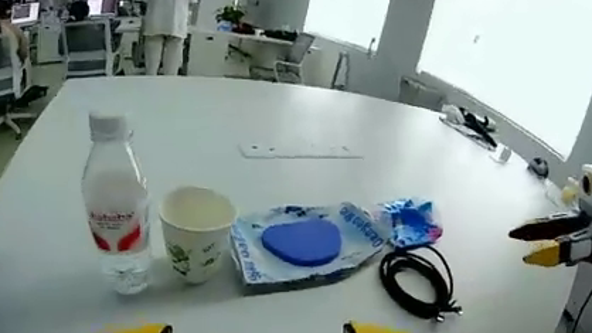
Question: Please tell me the depth of the flat white strip at (298, 152) as seen from the camera. Tell me briefly.
Answer: Looks like 61 cm.

Question: Figure out the length of the paper cup at (196, 233). Tell me briefly.
Answer: 10 cm or so.

Question: how far away is the white table at (278, 112) from the camera in this shot
Tell me briefly.
Answer: Around 81 cm.

Question: Tell me how wide the paper cup at (196, 233) is. Tell me briefly.
Answer: Looks like 6 cm.

Question: Could you tell me how far apart the white table at (278, 112) and the small blue packet at (407, 221) really are? Tell me briefly.
Answer: Estimated: 49 cm.

